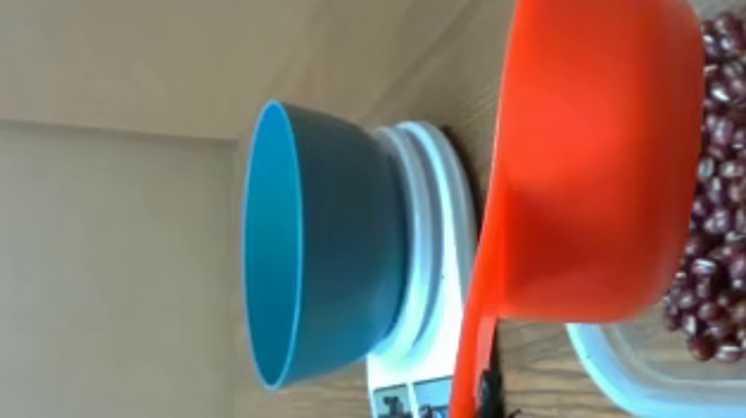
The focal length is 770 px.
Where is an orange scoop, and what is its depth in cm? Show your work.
Position in the image: (602, 100)
Opposite edges: (491, 192), (686, 223)
Size in pixels = √((686 − 491)² + (223 − 192)²) = 197 px
Real size ≈ 2.9 cm
Distance = focal length × real size / size in pixels = 770 × 2.9 / 197 = 11.3 cm
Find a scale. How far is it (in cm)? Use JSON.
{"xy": [412, 362], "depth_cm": 45.5}
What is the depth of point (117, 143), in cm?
115.9
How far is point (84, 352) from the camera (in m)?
1.082
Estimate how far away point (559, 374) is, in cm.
35.6
